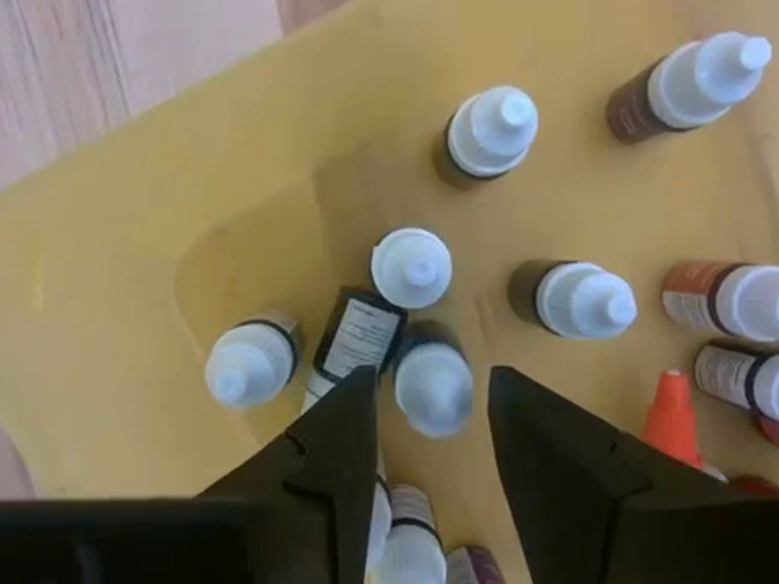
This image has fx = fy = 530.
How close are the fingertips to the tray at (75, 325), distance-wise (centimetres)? 10.4 cm.
